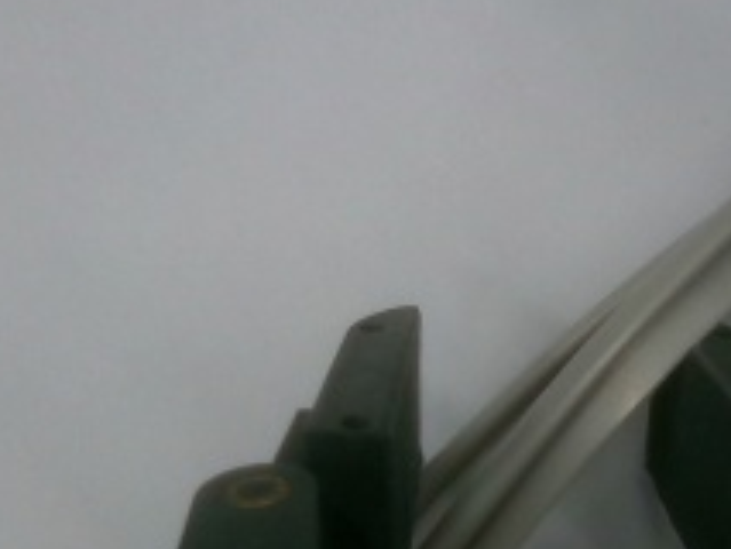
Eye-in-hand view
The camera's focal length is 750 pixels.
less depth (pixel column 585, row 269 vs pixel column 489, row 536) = pixel column 489, row 536
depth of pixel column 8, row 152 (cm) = 16.9
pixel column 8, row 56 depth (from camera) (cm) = 17.7
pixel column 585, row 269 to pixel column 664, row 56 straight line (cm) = 4.1
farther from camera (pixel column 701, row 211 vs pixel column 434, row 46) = pixel column 434, row 46
